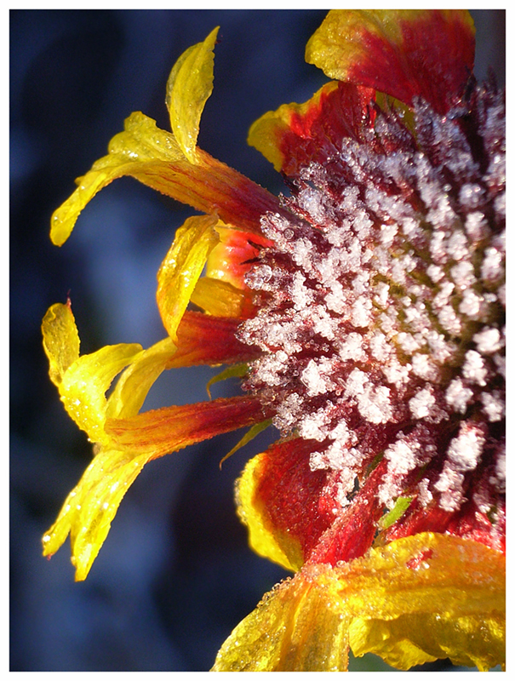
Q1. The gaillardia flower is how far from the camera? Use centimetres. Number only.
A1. 4.9

